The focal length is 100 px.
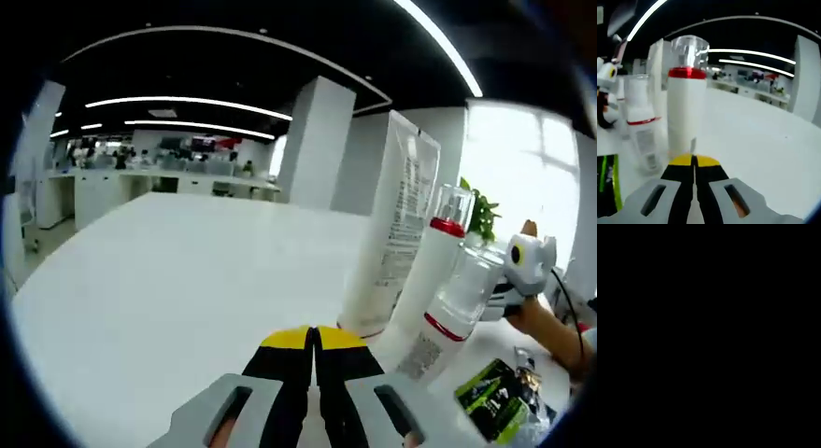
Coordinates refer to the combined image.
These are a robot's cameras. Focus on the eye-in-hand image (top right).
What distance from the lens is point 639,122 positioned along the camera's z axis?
6.7cm

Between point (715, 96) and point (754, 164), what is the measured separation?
1.802 ft

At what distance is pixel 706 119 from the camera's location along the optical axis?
11.61 inches

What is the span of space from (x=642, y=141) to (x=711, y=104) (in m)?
0.40

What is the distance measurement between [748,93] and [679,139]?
2201 millimetres

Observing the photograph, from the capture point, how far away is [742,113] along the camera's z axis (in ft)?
1.31

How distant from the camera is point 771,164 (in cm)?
14.4

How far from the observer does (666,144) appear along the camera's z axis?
163mm

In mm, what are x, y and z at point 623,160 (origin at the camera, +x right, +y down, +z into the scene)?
(-127, 77, 96)

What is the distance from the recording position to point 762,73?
4.00 metres

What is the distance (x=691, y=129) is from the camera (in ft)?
0.32

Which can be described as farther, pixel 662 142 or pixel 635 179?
pixel 662 142

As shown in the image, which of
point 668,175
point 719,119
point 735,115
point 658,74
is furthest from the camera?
point 735,115

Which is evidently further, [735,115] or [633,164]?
[735,115]

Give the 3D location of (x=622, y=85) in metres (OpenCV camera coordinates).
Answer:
(-0.142, -0.045, 0.115)

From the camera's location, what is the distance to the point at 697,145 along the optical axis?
7.01 inches

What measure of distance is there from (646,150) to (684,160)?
0.04m
